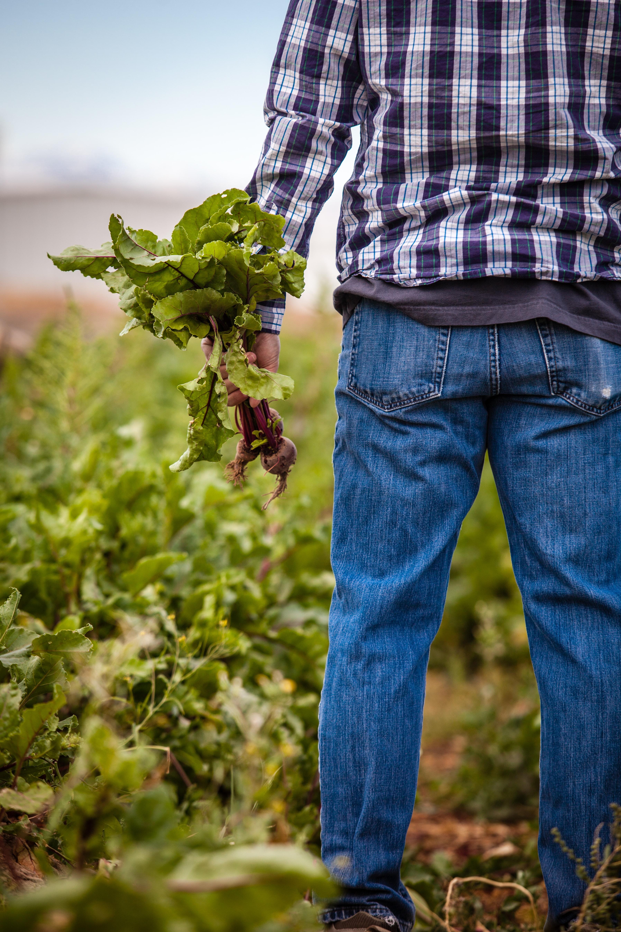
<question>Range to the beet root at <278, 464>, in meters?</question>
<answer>1.9</answer>
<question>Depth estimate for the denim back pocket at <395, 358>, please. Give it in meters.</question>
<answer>1.7</answer>
